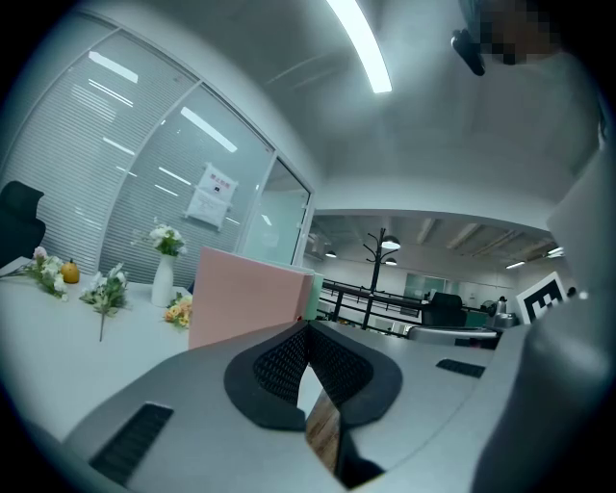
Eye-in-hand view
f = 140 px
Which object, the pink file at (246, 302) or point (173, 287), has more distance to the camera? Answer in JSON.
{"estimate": "point (173, 287)"}
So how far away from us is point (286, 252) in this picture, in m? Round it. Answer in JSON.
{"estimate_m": 2.15}
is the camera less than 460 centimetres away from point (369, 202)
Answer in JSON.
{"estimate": true}
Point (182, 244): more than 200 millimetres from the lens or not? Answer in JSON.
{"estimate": true}
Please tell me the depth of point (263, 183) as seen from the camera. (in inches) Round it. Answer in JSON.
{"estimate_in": 60}
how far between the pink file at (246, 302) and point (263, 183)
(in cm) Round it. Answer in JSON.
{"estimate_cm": 158}
